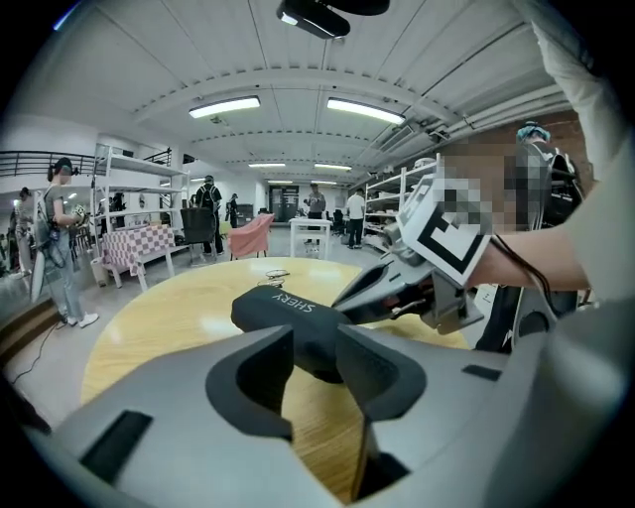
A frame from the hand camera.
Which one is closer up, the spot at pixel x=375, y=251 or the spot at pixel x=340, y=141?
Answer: The spot at pixel x=340, y=141
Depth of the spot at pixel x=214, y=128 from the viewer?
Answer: About 2.44m
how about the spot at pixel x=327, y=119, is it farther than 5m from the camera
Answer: Nope
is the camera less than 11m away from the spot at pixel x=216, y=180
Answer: Yep
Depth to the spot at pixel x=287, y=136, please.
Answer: About 3.11m
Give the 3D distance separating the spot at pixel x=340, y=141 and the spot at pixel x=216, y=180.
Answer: About 4.71m
